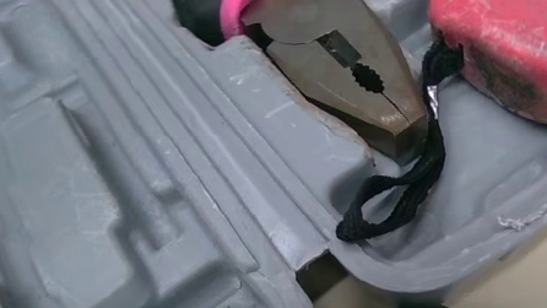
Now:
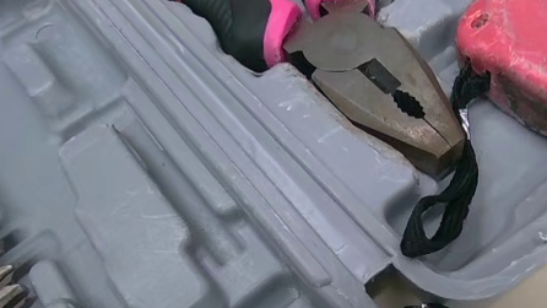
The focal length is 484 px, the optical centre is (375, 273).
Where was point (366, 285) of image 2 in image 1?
[297, 272]
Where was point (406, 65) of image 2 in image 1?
[369, 37]
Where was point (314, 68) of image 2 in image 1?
[271, 40]
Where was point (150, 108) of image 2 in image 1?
[97, 83]
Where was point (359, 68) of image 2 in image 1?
[319, 40]
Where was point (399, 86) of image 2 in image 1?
[359, 59]
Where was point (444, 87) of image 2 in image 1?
[413, 63]
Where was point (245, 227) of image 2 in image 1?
[185, 209]
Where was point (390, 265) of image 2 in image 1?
[327, 251]
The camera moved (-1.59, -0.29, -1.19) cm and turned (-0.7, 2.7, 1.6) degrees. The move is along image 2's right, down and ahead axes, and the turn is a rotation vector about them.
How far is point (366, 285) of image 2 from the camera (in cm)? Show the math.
Same point in image 1: (297, 272)
Lens distortion: small
Corrected for the turn = (297, 272) rotated by (0.7, -2.7, -1.6) degrees = (273, 269)
Shift in x = 273 - 366 = -93 px
Pixels from centre = 273 - 375 = -102 px
Depth = (focal length * move right - pixels from centre * move ahead) / shift = (484 * (-1.59) - (-102) * (-1.19)) / (-93) = (-769.56 - 121.38) / (-93) = -890.94 / (-93) = 9.6 cm
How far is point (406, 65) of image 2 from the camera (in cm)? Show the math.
Same point in image 1: (369, 37)
Lens distortion: small
Corrected for the turn = (369, 37) rotated by (0.7, -2.7, -1.6) degrees = (339, 30)
Shift in x = 339 - 406 = -67 px
Pixels from centre = 339 - 375 = -36 px
Depth = (focal length * move right - pixels from centre * move ahead) / shift = (484 * (-1.59) - (-36) * (-1.19)) / (-67) = (-769.56 - 42.84) / (-67) = -812.4 / (-67) = 12.1 cm
